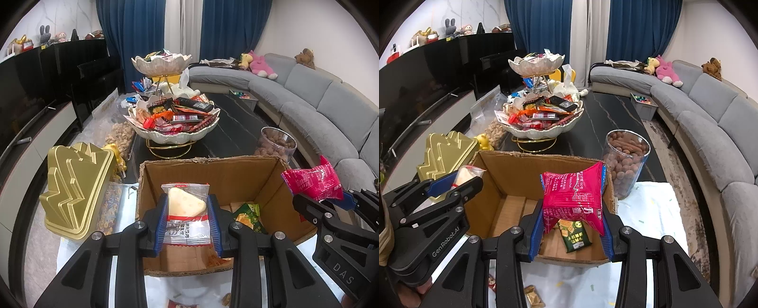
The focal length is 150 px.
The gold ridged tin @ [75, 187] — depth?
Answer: Looks like 18.3 cm.
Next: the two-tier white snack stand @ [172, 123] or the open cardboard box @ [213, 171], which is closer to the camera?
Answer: The open cardboard box is closest.
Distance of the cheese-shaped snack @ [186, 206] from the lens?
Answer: It's 11.3 cm away.
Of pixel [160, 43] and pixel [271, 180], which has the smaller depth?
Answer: I'd say pixel [271, 180].
